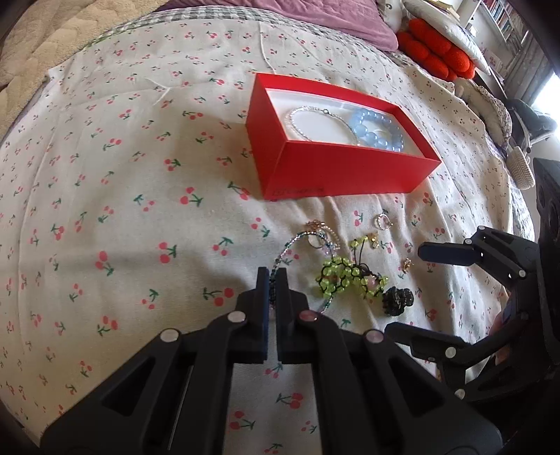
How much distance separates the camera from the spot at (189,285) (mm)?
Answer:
I'd say 118 millimetres.
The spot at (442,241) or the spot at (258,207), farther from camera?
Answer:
The spot at (442,241) is further.
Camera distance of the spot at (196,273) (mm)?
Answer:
121 millimetres or so.
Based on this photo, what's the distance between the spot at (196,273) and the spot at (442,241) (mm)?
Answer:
It comes to 235 millimetres.
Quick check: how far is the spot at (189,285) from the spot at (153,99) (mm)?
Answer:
Roughly 188 millimetres.
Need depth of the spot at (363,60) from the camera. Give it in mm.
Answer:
I'd estimate 324 millimetres.
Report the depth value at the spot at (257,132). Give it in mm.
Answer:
Depth: 159 millimetres.
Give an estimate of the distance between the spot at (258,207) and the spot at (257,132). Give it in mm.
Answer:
About 60 millimetres apart.
